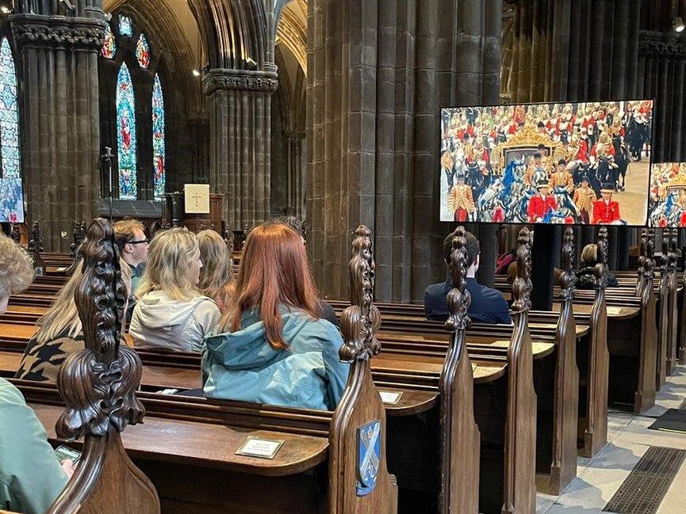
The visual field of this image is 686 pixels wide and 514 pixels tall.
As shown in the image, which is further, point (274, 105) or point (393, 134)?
point (274, 105)

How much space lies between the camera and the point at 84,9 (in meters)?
17.1

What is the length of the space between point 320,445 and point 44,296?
5.96m

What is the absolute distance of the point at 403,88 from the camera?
8.17 meters

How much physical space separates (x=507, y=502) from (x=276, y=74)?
1927 centimetres

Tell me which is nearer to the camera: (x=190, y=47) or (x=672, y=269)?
(x=672, y=269)

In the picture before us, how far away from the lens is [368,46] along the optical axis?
8.07 metres

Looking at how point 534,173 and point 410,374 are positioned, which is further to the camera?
point 534,173

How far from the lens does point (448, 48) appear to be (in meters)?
8.29

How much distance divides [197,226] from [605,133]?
11.5 m

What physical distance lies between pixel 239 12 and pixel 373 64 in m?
14.3

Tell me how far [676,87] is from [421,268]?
1428 cm

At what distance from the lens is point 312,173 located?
8.66 m

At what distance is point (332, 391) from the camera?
8.24 feet

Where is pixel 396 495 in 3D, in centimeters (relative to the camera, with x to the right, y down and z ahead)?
(18, 82, 256)

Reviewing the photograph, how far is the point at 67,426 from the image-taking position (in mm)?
1397

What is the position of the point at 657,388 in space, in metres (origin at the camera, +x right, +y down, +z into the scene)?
(3.18, 1.33, 7.56)

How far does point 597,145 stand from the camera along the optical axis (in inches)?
235

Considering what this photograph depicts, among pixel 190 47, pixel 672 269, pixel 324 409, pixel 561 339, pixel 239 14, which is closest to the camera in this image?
pixel 324 409

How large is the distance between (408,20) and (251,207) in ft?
44.0

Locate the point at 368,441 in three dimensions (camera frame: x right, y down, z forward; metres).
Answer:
(0.08, 0.56, 2.26)

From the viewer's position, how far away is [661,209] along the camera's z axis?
10.6 m

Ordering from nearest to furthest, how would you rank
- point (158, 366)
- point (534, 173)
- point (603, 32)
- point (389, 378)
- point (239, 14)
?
point (389, 378) → point (158, 366) → point (534, 173) → point (603, 32) → point (239, 14)
